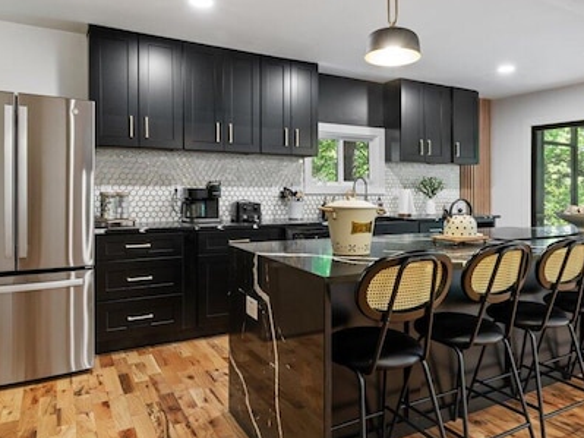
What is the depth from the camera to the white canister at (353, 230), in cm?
228.5
